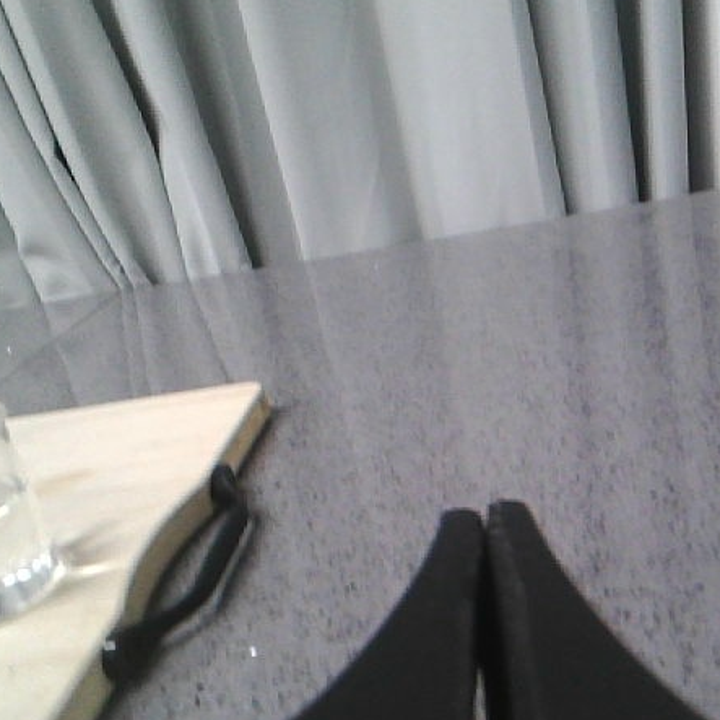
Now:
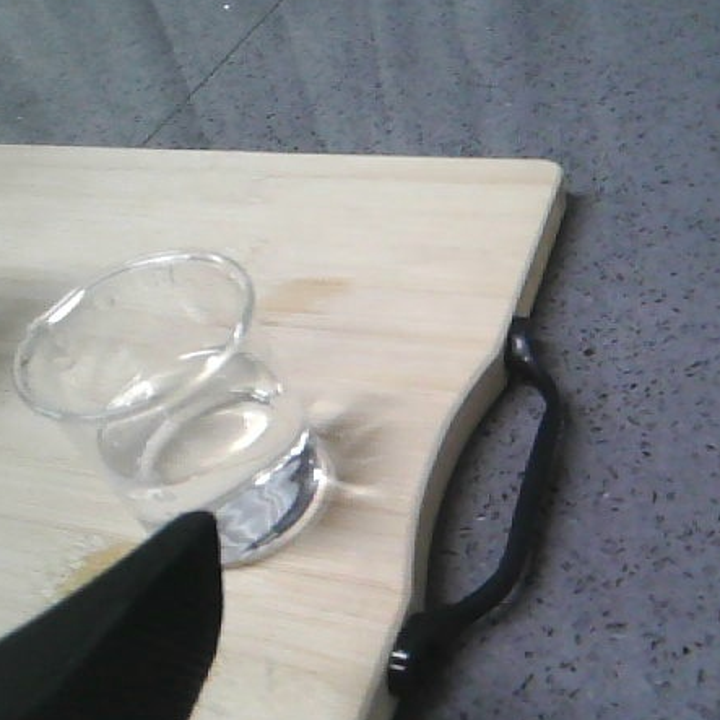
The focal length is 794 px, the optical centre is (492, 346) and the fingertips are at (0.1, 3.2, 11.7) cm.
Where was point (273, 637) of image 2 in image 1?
[15, 654]
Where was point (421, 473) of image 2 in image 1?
[137, 552]
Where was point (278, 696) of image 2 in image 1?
[18, 678]
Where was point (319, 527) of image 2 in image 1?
[55, 594]
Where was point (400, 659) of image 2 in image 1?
[111, 646]
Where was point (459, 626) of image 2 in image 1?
[160, 630]
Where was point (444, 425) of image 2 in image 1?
[157, 525]
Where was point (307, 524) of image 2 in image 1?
[47, 595]
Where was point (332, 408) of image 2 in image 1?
[72, 533]
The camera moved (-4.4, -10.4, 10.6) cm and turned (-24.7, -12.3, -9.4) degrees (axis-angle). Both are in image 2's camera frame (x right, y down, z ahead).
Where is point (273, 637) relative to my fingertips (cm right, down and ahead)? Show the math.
Match in image 1: (15, 654)
Lens distortion: small
Without the rotation = (15, 654) rotated by (24.7, 12.3, 9.4) degrees = (229, 230)
Disparity in y = 230 - 637 = -407 px
Pixels from centre = 230 - 346 = -116 px
Depth = (focal length · move down - pixels from centre · move ahead) / disparity = (794 · (-10.4) - (-116) · 10.6) / (-407) = (-8257.6 - (-1229.6)) / (-407) = -7028 / (-407) = 17.3 cm
Right of the camera = (x - centre x) · depth / focal length = (273 - 492) · 17.3 / 794 = -4.8 cm
Down from the camera = (y - centre y) · depth / focal length = (637 - 346) · 17.3 / 794 = 6.3 cm
From the fingertips = (right, down, depth) - fingertips = (-4.8, 6.3, 17.3) - (0.1, 3.2, 11.7) = (-4.9, 3.1, 5.6) cm
Would closing now pinch that exact spot? no
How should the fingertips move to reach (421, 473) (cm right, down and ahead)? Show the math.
Match in image 1: (137, 552)
Lens distortion: small
Without the rotation = (137, 552) rotated by (24.7, 12.3, 9.4) degrees = (329, 159)
Disparity in y = 159 - 473 = -314 px
Pixels from centre = 159 - 346 = -187 px
Depth = (focal length · move down - pixels from centre · move ahead) / disparity = (794 · (-10.4) - (-187) · 10.6) / (-314) = (-8257.6 - (-1982.2)) / (-314) = -6275.4 / (-314) = 20.0 cm
Right of the camera = (x - centre x) · depth / focal length = (421 - 492) · 20.0 / 794 = -1.8 cm
Down from the camera = (y - centre y) · depth / focal length = (473 - 346) · 20.0 / 794 = 3.2 cm
From the fingertips = (right, down, depth) - fingertips = (-1.8, 3.2, 20.0) - (0.1, 3.2, 11.7) = (-1.9, 0.0, 8.3) cm
Would closing now pinch that exact spot? no
